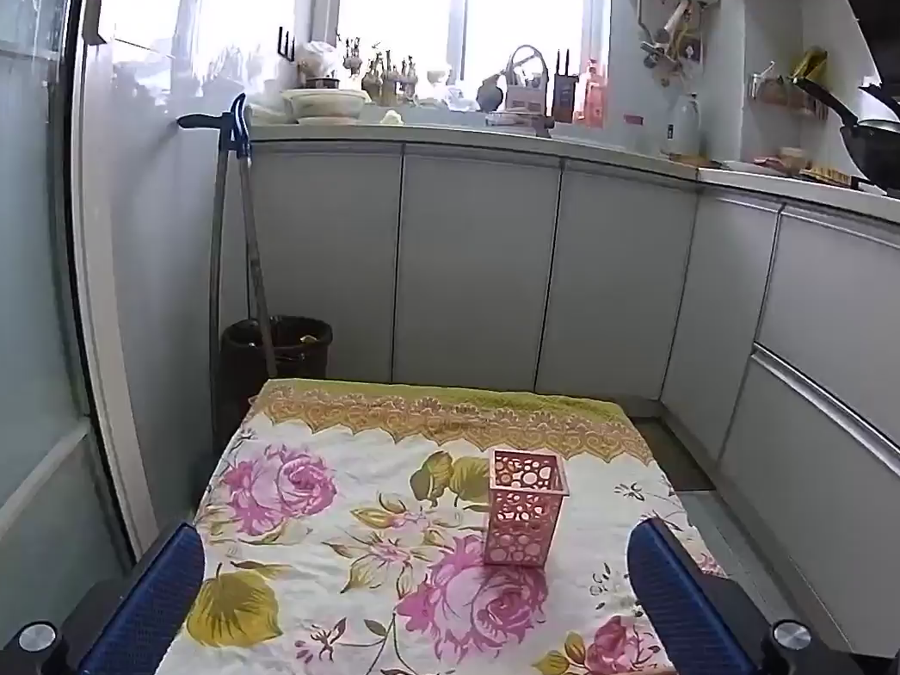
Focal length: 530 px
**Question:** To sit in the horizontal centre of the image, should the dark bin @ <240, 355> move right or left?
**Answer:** right

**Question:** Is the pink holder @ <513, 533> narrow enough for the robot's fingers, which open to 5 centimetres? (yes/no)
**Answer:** No.

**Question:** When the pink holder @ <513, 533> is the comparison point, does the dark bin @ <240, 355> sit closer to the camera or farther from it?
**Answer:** farther

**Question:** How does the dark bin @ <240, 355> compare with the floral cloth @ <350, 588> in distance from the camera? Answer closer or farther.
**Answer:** farther

